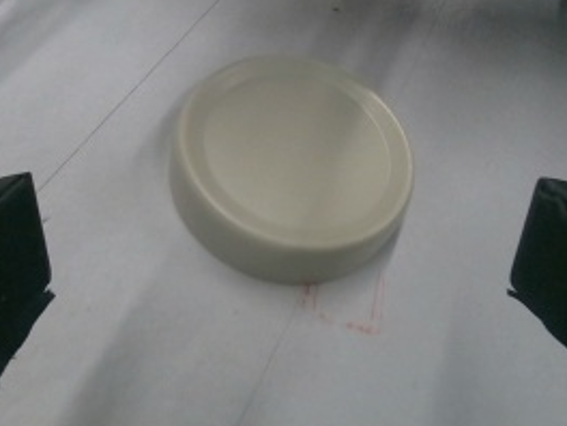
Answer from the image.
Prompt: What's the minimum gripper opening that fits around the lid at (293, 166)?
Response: ~7.9 cm.

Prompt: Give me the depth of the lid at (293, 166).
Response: ~15.2 cm.

